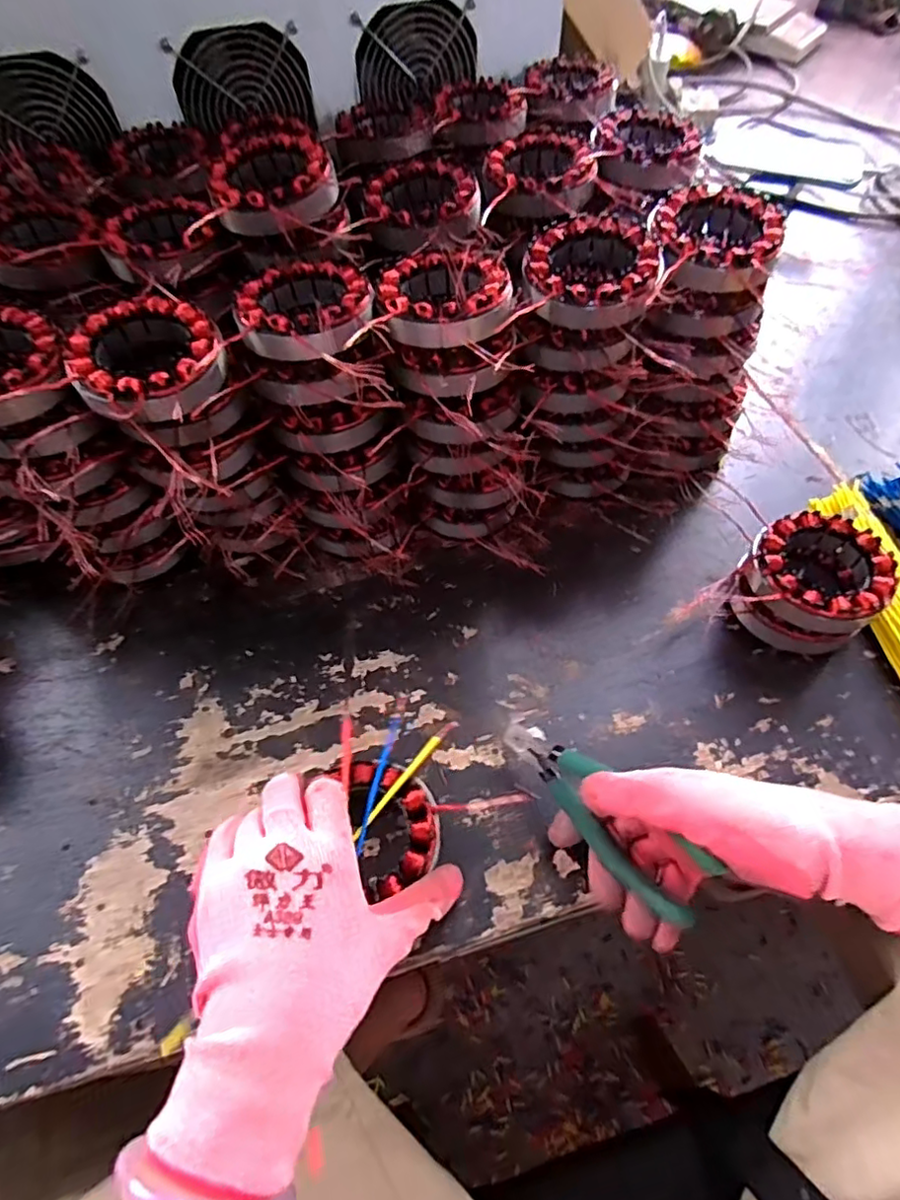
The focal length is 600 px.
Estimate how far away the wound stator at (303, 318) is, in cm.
37.6
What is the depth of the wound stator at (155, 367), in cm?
36.4
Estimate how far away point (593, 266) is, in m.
0.377
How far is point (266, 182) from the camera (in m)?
0.400
